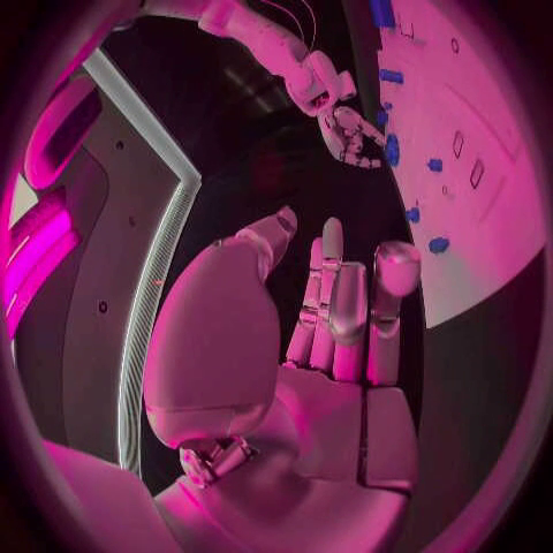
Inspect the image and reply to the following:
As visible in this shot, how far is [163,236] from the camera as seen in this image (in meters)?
1.162
